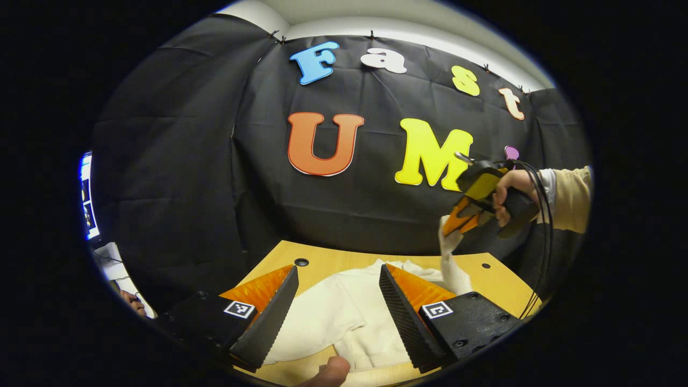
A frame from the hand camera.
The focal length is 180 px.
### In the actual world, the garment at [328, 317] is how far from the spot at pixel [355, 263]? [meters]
Approximately 0.294 m

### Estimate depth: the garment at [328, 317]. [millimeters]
Approximately 307 mm

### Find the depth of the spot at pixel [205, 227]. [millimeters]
Approximately 553 mm

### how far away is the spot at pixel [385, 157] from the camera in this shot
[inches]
Approximately 23.9 in

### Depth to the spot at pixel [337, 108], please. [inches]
Approximately 23.8 in

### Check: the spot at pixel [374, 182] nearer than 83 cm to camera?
Yes

